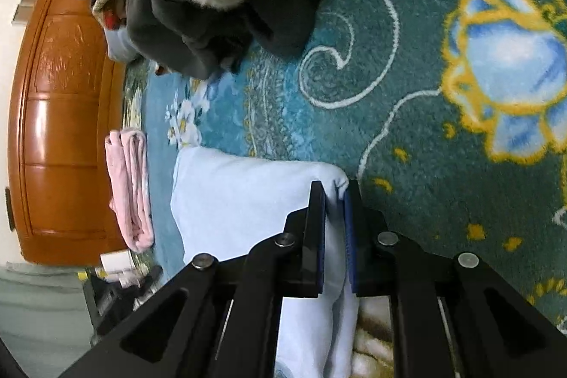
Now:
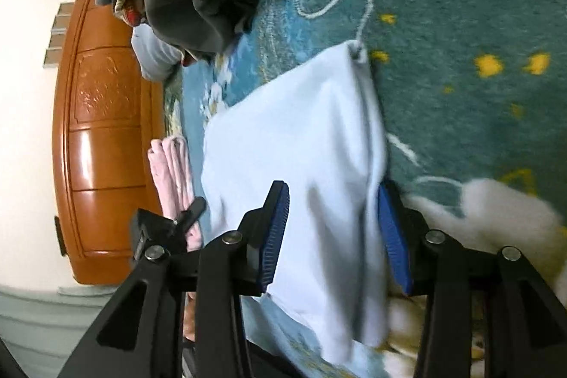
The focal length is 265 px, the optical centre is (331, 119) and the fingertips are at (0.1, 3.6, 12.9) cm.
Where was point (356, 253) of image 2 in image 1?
[330, 326]
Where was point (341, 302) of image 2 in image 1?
[315, 356]
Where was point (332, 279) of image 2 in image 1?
[308, 340]
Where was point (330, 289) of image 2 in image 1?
[306, 346]
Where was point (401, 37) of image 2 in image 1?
[409, 179]
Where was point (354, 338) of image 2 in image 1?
out of view
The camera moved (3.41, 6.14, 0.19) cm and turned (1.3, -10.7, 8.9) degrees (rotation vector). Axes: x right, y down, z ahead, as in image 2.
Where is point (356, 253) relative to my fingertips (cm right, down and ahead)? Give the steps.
Same point in image 1: (330, 326)
Lens distortion: too large to triangulate
Depth ≈ 12.3 cm
Right of the camera ≈ 1.3 cm
Down from the camera ≈ 6.9 cm
From the fingertips = (right, down, depth) - fingertips = (1.3, 6.9, 12.3) - (0.1, 3.6, 12.9) = (1.2, 3.3, -0.6) cm
Would the fingertips close on that exact spot? no
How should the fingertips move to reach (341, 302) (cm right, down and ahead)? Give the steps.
Same point in image 1: (315, 356)
Lens distortion: too large to triangulate
Depth ≈ 11.5 cm
Right of the camera ≈ 0.6 cm
Down from the camera ≈ 9.6 cm
From the fingertips = (right, down, depth) - fingertips = (0.6, 9.6, 11.5) - (0.1, 3.6, 12.9) = (0.5, 6.0, -1.4) cm
Would the fingertips close on that exact spot? no
